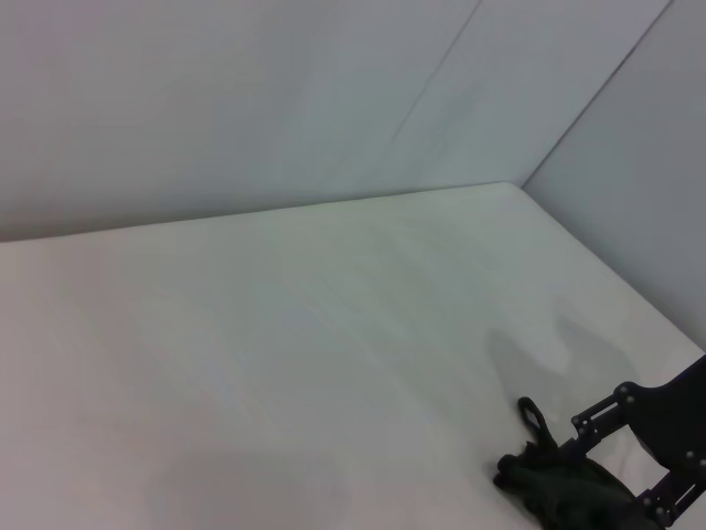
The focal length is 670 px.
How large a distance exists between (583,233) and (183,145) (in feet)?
2.073

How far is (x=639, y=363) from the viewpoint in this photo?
714 mm

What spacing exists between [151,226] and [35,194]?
0.086 meters

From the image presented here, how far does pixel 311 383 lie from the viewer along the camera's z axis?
443 millimetres

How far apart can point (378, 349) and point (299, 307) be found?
6.8 centimetres

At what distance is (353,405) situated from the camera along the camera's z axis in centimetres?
44.7

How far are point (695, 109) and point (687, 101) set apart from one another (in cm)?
1.4

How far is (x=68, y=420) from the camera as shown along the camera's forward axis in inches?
13.30

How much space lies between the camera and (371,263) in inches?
23.36

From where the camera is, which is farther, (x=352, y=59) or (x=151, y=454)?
(x=352, y=59)

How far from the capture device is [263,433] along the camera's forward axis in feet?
1.288

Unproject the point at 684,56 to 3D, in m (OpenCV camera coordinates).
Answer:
(0.402, -0.251, 0.806)

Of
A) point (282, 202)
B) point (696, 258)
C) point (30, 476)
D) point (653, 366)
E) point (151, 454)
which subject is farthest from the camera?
point (696, 258)

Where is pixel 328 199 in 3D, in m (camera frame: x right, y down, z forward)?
(-0.017, -0.066, 0.637)

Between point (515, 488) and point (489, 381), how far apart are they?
11.1cm

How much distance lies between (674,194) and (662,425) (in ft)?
1.644

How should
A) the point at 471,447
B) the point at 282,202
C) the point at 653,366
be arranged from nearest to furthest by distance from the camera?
the point at 471,447
the point at 282,202
the point at 653,366

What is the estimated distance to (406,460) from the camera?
1.424 ft

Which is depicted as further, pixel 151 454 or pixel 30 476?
pixel 151 454

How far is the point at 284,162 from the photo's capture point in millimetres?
546

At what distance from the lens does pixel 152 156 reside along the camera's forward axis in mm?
448

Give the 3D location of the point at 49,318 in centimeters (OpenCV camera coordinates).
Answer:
(-16.5, 2.8, 37.7)

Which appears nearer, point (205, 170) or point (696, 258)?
point (205, 170)
